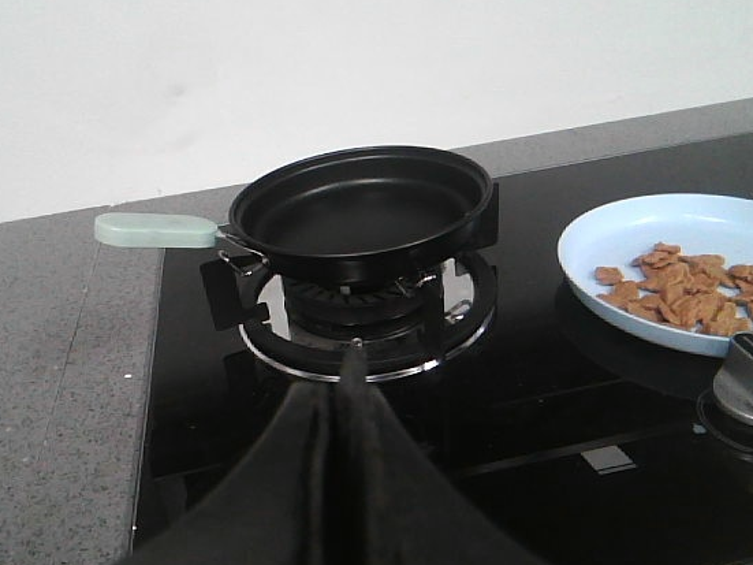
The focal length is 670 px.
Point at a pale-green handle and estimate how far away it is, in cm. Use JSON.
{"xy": [123, 230], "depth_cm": 34.6}
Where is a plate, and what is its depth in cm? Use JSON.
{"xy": [737, 227], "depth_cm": 48.5}
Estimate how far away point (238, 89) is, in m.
0.648
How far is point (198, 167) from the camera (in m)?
0.680
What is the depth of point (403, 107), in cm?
68.6
